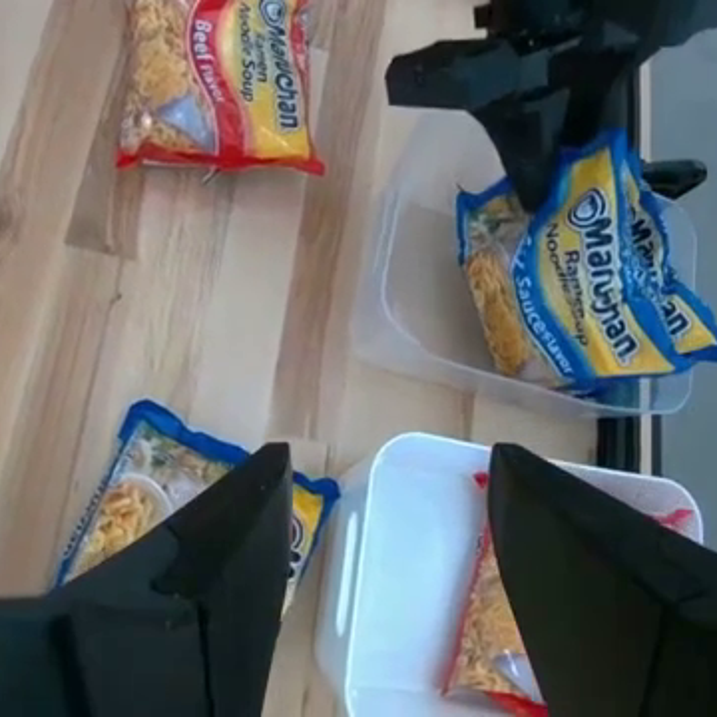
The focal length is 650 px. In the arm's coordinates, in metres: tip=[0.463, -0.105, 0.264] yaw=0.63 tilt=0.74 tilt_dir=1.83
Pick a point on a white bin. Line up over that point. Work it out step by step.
White bin: at (407, 528)
Where the gripper would land: (196, 545)
Gap right in the picture ≈ 0.123 m
Gap up in the picture ≈ 0.012 m
Picture right, in the arm's axes = (cos(yaw), sin(yaw)) = (cos(0.63), sin(0.63)) = (0.808, 0.589)
Picture up, in the arm's axes = (-sin(yaw), cos(yaw)) = (-0.589, 0.808)
Move = gap right × picture right + gap up × picture up = 0.123 × (0.808, 0.589) + 0.012 × (-0.589, 0.808) = (0.092, 0.082) m
New position = tip + move = (0.463, -0.105) + (0.092, 0.082) = (0.555, -0.023) m
Distance to move = √(0.092² + 0.082²) = 0.123 m
Already lined up (within 0.02 m)? 0.123 ≥ 0.02, so no
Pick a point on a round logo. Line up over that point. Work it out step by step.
Round logo: at (588, 210)
Where the gripper would land: (196, 545)
Gap right in the picture ≈ 0.192 m
Gap up in the picture ≈ 0.179 m
Picture right, in the arm's axes = (cos(yaw), sin(yaw)) = (cos(0.63), sin(0.63)) = (0.808, 0.589)
Picture up, in the arm's axes = (-sin(yaw), cos(yaw)) = (-0.589, 0.808)
Move = gap right × picture right + gap up × picture up = 0.192 × (0.808, 0.589) + 0.179 × (-0.589, 0.808) = (0.050, 0.258) m
New position = tip + move = (0.463, -0.105) + (0.050, 0.258) = (0.513, 0.153) m
Distance to move = √(0.050² + 0.258²) = 0.263 m
Already lined up (within 0.02 m)? 0.263 ≥ 0.02, so no
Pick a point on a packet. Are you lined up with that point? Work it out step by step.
Packet: at (216, 92)
Where the gripper would land: (196, 545)
Gap right in the picture ≈ -0.012 m (as if seen from straight overhead; perspective puts the point's pixel right of the landing spot)
Gap up in the picture ≈ 0.246 m
Picture right, in the arm's axes = (cos(yaw), sin(yaw)) = (cos(0.63), sin(0.63)) = (0.808, 0.589)
Picture up, in the arm's axes = (-sin(yaw), cos(yaw)) = (-0.589, 0.808)
Move = gap right × picture right + gap up × picture up = -0.012 × (0.808, 0.589) + 0.246 × (-0.589, 0.808) = (-0.155, 0.192) m
New position = tip + move = (0.463, -0.105) + (-0.155, 0.192) = (0.308, 0.087) m
Distance to move = √((-0.155)² + 0.192²) = 0.247 m
Lined up (within 0.02 m)? 0.247 ≥ 0.02, so no
